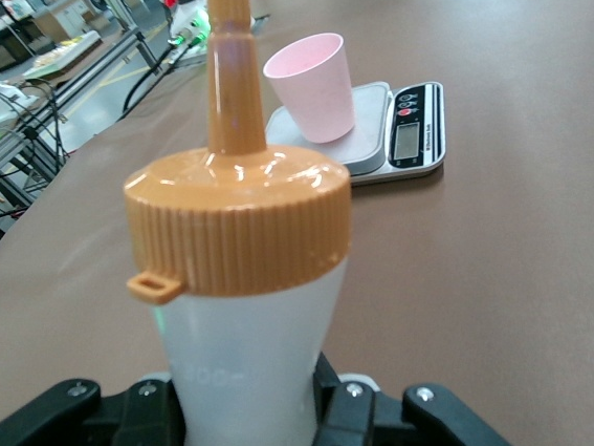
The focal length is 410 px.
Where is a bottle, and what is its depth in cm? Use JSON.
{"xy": [238, 270], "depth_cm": 7.2}
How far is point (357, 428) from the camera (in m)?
0.089
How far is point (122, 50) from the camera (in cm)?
172.7
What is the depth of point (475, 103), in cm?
42.1
